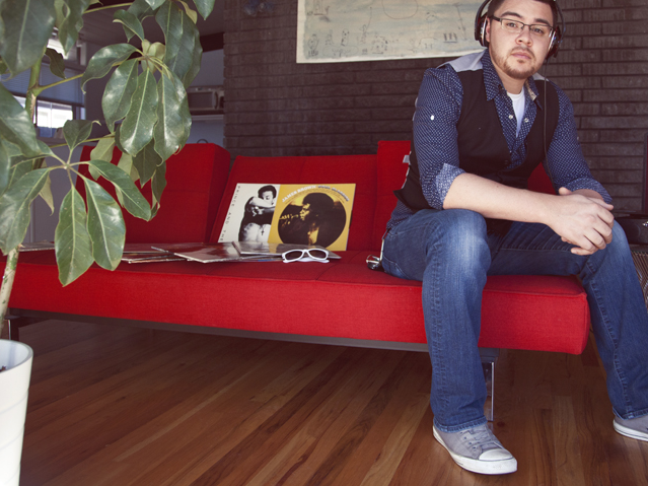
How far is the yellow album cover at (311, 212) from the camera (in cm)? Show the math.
Edge pixels: (271, 220), (350, 220)
Actual span ≈ 34.6 cm
Apparent span = 350 - 271 = 79 px
Focal length ≈ 530 px
Distance from the camera = focal length * actual span / apparent span = 530 * 34.6 / 79 = 232.1 cm
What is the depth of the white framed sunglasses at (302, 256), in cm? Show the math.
Edge pixels: (281, 255), (328, 255)
Actual span ≈ 16.3 cm
Apparent span = 328 - 281 = 47 px
Distance from the camera = focal length * actual span / apparent span = 530 * 16.3 / 47 = 183.8 cm
